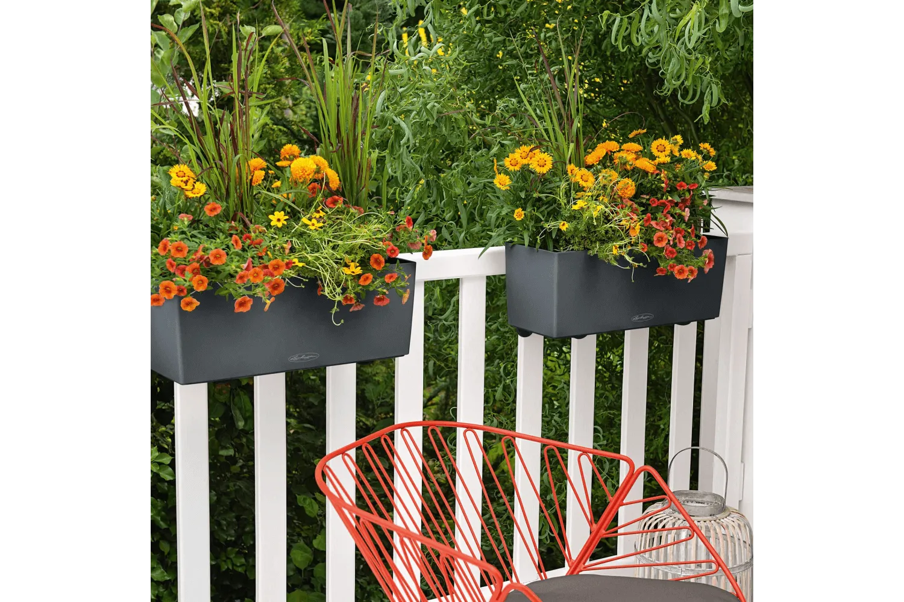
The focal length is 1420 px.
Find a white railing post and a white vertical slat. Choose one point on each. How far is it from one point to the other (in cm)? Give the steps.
White railing post: pixel (406, 459), depth ≈ 387.2 cm
White vertical slat: pixel (471, 412), depth ≈ 396.6 cm
Offset in the image plane ≈ 21.6 cm
Depth offset = 396.6 − 387.2 = 9.4 cm
Total distance = √(offset in the image plane² + depth offset²) = √(21.6² + 9.4²) = 23.6 cm
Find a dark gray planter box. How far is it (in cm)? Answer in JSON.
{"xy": [275, 334], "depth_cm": 333.5}
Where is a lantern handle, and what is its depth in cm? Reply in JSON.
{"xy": [704, 449], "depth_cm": 416.0}
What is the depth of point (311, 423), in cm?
553.7
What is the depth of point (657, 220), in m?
3.76
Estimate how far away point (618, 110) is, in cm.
497.5
